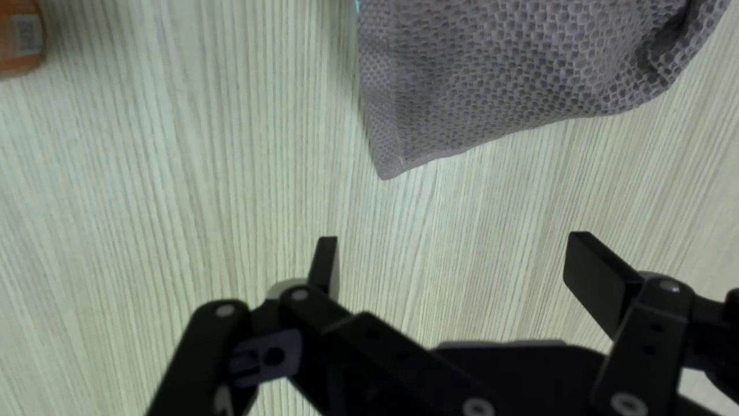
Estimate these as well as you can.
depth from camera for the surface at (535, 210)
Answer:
30.6 centimeters
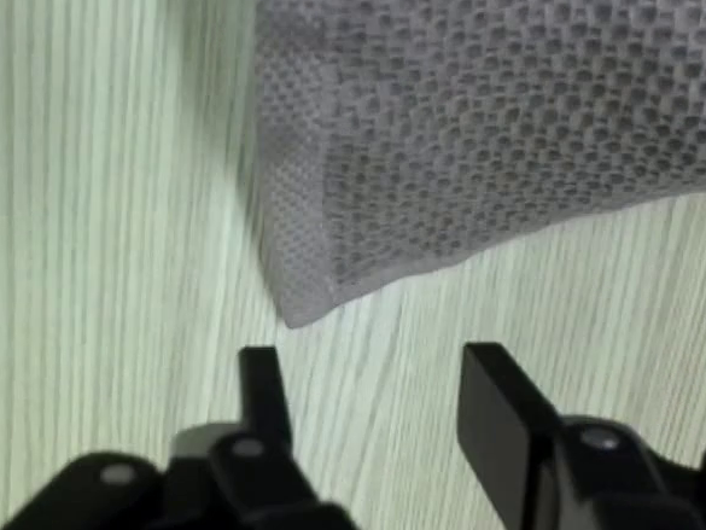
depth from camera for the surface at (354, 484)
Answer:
29.2 centimeters
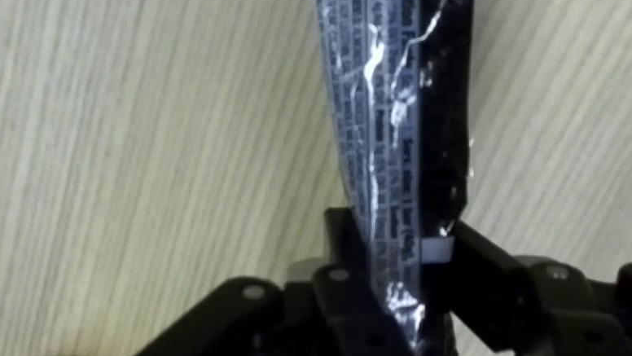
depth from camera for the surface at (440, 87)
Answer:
14.0 centimeters
